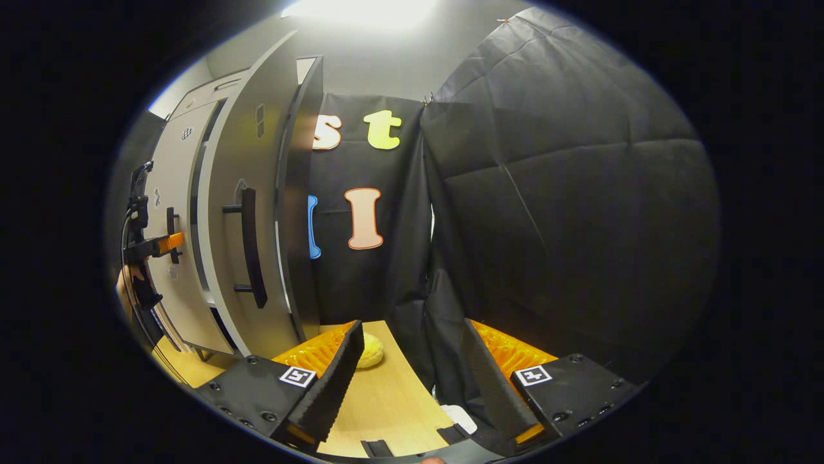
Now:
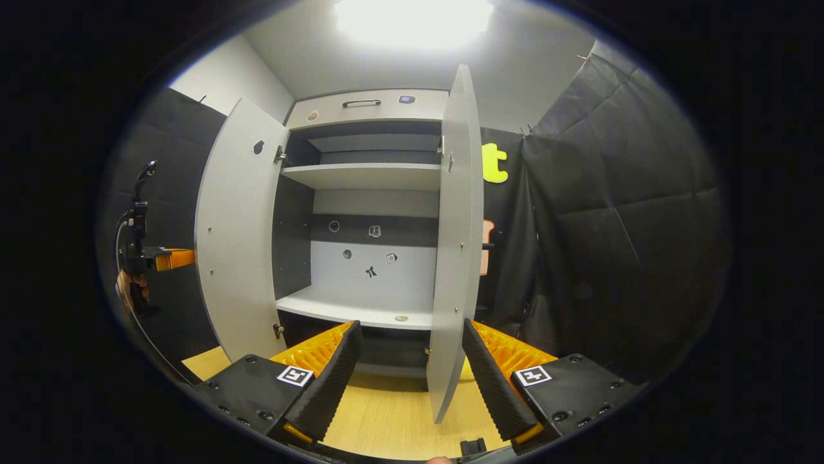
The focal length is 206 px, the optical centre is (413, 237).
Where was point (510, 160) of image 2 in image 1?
[405, 127]
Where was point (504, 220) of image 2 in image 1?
[394, 187]
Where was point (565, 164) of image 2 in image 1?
[456, 125]
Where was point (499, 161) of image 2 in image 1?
[392, 127]
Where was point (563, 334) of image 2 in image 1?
[469, 313]
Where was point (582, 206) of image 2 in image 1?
[471, 168]
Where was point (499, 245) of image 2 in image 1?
[391, 215]
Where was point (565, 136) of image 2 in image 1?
[460, 97]
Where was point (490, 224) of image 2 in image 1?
[376, 192]
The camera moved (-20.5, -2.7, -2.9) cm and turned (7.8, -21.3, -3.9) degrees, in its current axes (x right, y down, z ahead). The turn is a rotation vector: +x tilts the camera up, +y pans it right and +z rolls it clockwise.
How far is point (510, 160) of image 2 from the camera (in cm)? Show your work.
In image 1: (405, 127)
Lens distortion: too large to triangulate
Estimated depth ≈ 102.8 cm
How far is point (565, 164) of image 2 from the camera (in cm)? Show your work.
In image 1: (456, 125)
Lens distortion: too large to triangulate
Estimated depth ≈ 64.8 cm
